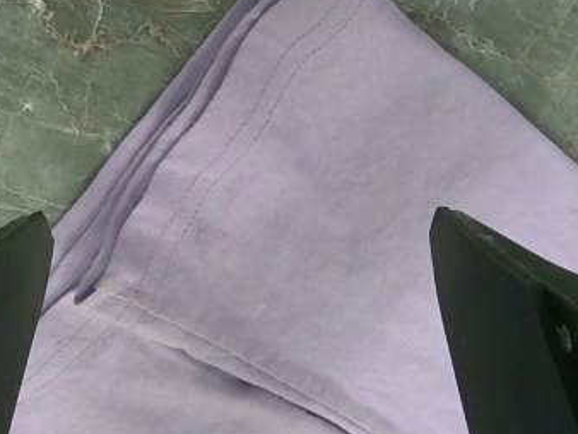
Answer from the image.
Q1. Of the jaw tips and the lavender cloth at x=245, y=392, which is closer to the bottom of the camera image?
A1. the lavender cloth at x=245, y=392

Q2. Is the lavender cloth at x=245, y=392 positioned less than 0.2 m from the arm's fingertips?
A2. yes

